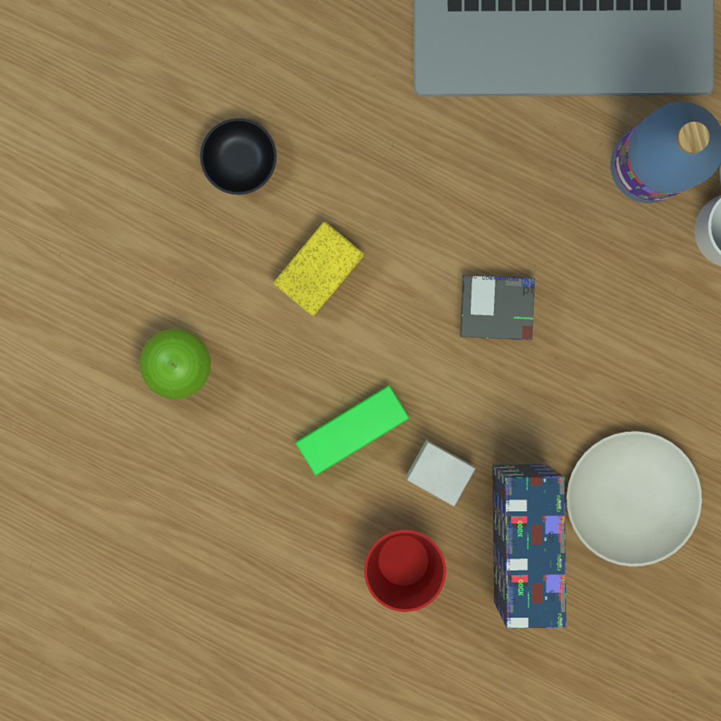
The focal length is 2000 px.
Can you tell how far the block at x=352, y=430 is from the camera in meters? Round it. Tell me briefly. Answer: 2.3 metres, roughly.
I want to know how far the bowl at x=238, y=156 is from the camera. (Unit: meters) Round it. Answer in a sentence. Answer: The bowl at x=238, y=156 sits about 2.3 metres away.
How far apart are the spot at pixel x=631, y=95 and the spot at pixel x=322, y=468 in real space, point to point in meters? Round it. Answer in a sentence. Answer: The distance is about 0.5 metres.
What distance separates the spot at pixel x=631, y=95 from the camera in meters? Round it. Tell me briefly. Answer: Depth: 2.3 metres.
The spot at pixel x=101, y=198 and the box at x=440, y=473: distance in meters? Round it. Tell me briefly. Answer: Roughly 0.5 metres in a straight line.
